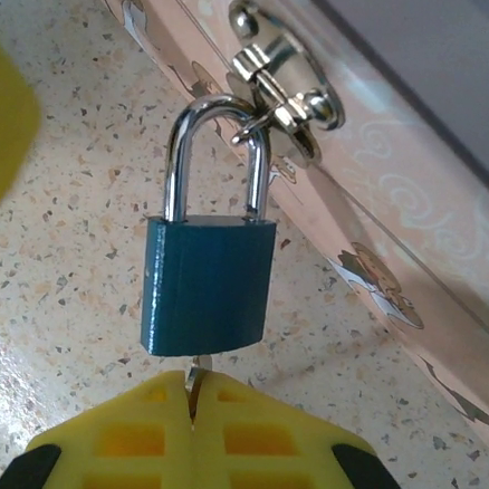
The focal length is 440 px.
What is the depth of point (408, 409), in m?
0.126
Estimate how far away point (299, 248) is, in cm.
13.2
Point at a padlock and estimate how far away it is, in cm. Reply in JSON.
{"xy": [207, 262], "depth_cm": 7.8}
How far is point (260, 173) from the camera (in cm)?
8.2
